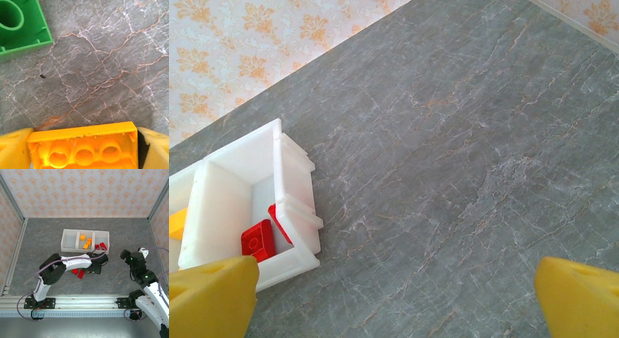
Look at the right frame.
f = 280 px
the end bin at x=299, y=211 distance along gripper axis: 17.3 centimeters
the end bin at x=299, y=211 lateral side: Left
